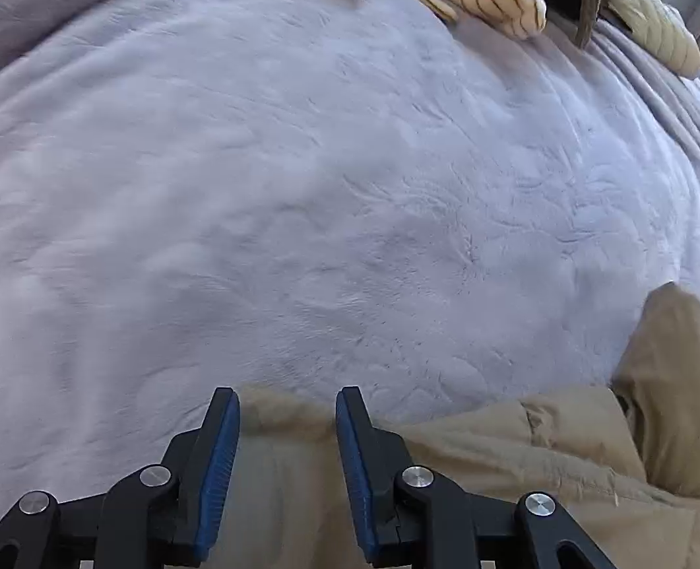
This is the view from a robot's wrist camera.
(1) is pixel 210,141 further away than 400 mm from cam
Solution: No.
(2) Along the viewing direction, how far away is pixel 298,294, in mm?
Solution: 177 mm or so.
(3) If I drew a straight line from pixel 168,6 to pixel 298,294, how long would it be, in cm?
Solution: About 27.5 cm, straight-line.
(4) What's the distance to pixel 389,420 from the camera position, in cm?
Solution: The camera is 16.1 cm from pixel 389,420.
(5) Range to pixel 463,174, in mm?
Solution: Estimated at 234 mm.
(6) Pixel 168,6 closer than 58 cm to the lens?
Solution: Yes.
